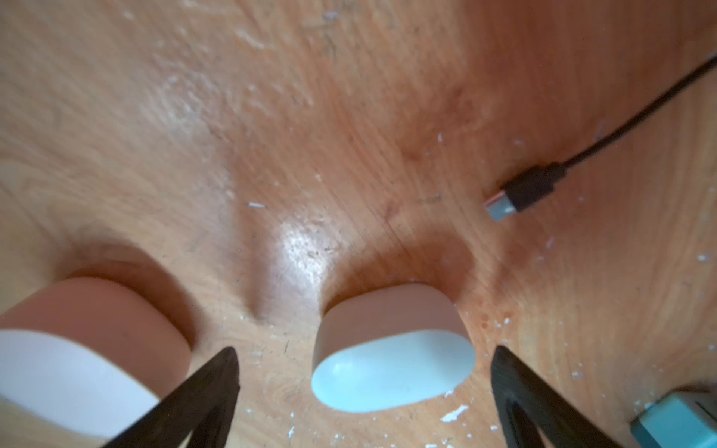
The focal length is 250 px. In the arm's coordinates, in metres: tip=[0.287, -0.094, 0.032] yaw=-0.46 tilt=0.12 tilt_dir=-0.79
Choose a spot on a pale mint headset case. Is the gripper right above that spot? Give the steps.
Pale mint headset case: at (391, 360)
Going straight down, the gripper lands at: (362, 358)
Gap right in the picture ≈ 0.009 m
Gap up in the picture ≈ 0.011 m
Picture right, in the arm's axes = (cos(yaw), sin(yaw)) = (cos(-0.46), sin(-0.46)) = (0.896, -0.444)
Picture up, in the arm's axes = (-sin(yaw), cos(yaw)) = (0.444, 0.896)
Move = gap right * picture right + gap up * picture up = 0.009 * (0.896, -0.444) + 0.011 * (0.444, 0.896) = (0.013, 0.006) m
Target = tip + move = (0.287, -0.094) + (0.013, 0.006) = (0.300, -0.088) m
Length of the move = sqrt(0.013^2 + 0.006^2) = 0.014 m
Lined up (within 0.02 m)? 0.014 < 0.02, so yes
